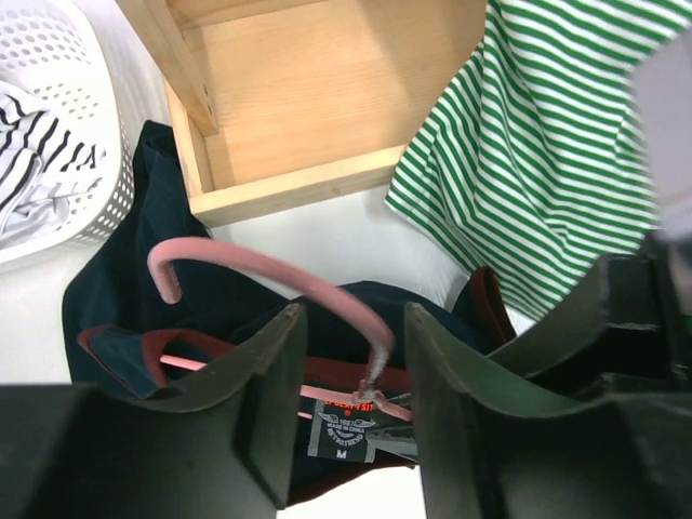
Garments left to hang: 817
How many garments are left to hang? 817 garments
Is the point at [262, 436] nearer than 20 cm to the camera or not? Yes.
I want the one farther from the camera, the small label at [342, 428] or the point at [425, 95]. point at [425, 95]
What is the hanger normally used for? It is used to hang up clothes so they keep their shape and don't crease.
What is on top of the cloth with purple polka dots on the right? The cloth on the right doesn't have purple polka dots; it has green and white stripes, and the gripper covers part of the view near it.
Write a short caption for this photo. A robot gripper reaches over a dark garment with a pink hanger, surrounded by a wooden box, a basket and striped fabric.
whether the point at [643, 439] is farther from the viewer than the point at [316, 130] No.
